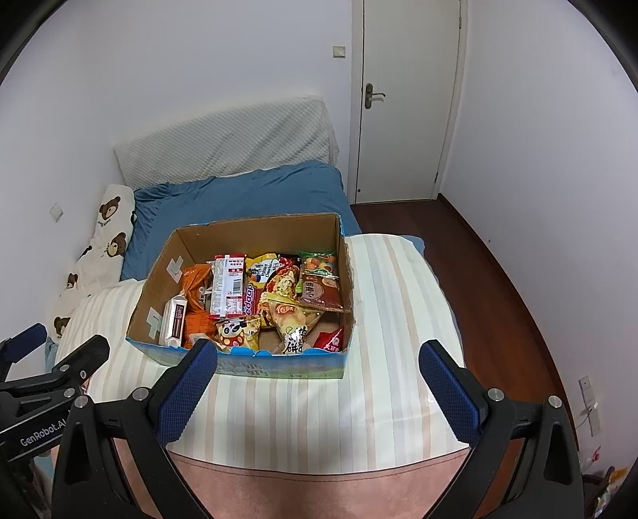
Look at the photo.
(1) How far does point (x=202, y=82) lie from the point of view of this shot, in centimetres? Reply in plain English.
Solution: The depth of point (x=202, y=82) is 123.5 cm.
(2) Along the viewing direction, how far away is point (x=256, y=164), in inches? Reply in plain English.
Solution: Point (x=256, y=164) appears at a camera distance of 67.6 in.
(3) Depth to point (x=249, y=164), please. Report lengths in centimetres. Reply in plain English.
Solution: Measured from the camera, point (x=249, y=164) is 170.5 cm away.
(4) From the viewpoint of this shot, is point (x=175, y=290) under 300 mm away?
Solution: No.
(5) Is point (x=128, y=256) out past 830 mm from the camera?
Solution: Yes.
